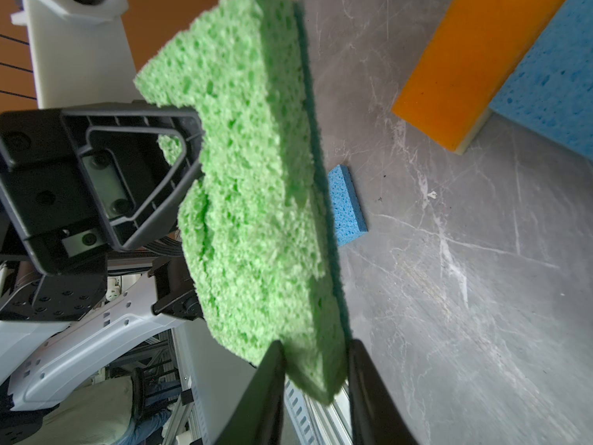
Work out how much the end effector should move sideways and vertically to point at the orange sponge at [503, 8]. Give it in inches. Number only. Positive means right and up.
[+5.0, +4.6]
Along the gripper's forward direction, how far do the fingertips have left to the green sponge at [254, 217] in inches? Number only.
0.4
To aim at the green sponge at [254, 217], where should the TCP go, across and up or down in inches? Number only. Positive means right and up.
[-0.7, +1.8]
